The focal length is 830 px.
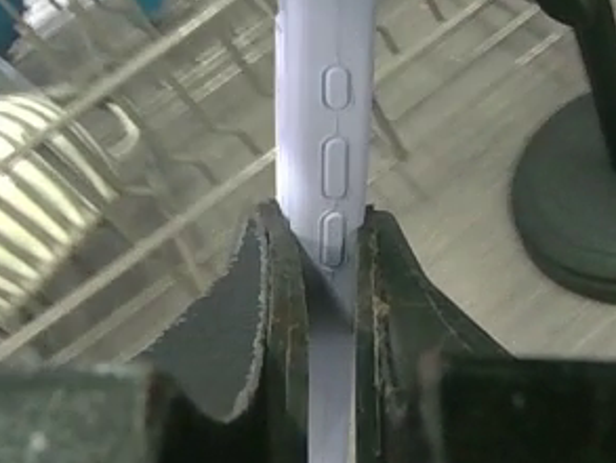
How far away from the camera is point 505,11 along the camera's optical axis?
454 millimetres

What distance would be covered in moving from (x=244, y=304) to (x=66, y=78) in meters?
0.532

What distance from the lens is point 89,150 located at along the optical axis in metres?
0.378

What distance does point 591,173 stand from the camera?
1.146 feet

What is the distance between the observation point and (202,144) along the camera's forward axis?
50.5 cm

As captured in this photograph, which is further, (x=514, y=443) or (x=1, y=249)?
(x=1, y=249)

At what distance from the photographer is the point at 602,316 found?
33.1 cm

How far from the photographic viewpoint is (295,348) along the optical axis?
0.090m

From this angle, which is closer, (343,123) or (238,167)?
(343,123)

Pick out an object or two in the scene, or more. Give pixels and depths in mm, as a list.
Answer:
- lavender phone (322, 45): 117 mm

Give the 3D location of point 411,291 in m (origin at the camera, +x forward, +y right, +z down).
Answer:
(0.105, 0.013, 0.007)

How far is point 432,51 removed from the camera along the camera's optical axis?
463 millimetres

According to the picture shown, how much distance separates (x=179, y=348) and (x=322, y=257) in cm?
4.8

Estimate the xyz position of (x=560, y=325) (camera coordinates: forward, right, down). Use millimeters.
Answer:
(337, 103, 38)

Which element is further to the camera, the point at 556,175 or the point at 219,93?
the point at 219,93

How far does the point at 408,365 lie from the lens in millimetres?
82

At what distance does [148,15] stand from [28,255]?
0.206 m

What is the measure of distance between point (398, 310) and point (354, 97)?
3.7cm
